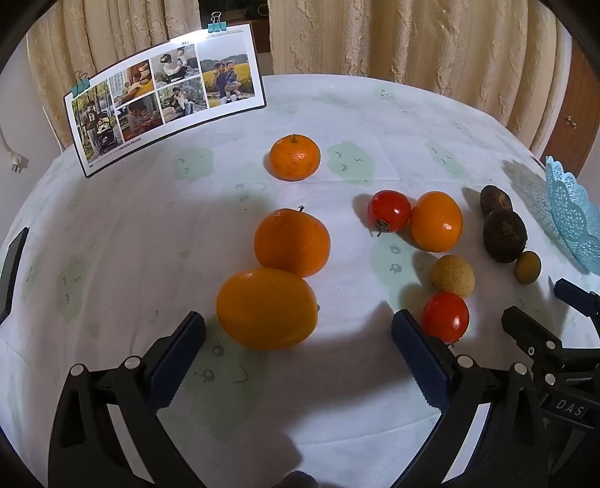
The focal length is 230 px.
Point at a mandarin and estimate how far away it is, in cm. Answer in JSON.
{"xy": [292, 241], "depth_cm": 10.7}
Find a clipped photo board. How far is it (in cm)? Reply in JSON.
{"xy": [201, 77], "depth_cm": 22.8}
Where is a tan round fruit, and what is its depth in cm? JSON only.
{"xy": [453, 273], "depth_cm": 10.6}
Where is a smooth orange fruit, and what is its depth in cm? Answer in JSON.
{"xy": [436, 217], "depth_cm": 11.9}
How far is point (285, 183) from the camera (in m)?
0.179
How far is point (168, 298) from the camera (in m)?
0.121
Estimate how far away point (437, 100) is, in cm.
34.2
